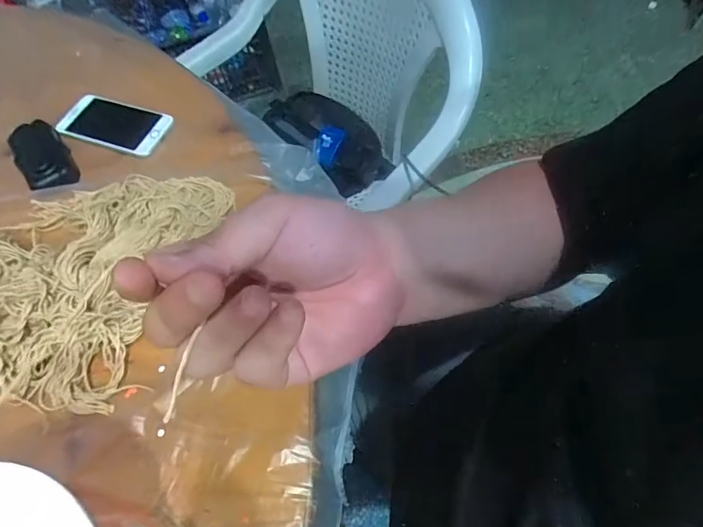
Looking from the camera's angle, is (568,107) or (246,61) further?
(568,107)

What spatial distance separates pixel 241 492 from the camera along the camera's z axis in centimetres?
31.9

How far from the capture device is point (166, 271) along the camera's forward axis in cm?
17.9

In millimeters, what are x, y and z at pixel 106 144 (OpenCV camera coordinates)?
(-277, -135, 486)

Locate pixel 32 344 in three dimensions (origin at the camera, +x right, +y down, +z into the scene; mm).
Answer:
(-270, 69, 363)

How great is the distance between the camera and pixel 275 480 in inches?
12.62

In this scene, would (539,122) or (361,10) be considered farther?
(539,122)

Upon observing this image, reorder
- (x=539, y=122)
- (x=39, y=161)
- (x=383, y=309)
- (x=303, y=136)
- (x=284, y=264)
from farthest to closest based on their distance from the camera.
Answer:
(x=539, y=122) → (x=303, y=136) → (x=39, y=161) → (x=383, y=309) → (x=284, y=264)

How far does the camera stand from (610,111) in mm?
1758

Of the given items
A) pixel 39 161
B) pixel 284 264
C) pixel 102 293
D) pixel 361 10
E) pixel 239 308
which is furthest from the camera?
pixel 361 10

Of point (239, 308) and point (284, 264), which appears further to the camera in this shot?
point (284, 264)

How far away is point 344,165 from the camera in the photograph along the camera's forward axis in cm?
94.5

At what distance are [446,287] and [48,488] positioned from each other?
23.4 centimetres

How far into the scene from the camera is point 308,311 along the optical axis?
223 mm

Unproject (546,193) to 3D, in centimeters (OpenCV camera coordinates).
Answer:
(15.5, -5.6, 34.1)

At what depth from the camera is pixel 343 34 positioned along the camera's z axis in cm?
80.7

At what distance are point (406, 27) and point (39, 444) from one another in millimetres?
727

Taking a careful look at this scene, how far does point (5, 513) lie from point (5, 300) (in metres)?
0.217

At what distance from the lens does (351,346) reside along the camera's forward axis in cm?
22.6

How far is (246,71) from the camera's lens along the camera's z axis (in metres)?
1.458

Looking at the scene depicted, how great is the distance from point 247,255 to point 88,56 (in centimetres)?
52.7

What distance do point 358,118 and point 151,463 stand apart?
75.6 cm

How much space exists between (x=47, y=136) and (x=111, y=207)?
6.21 inches
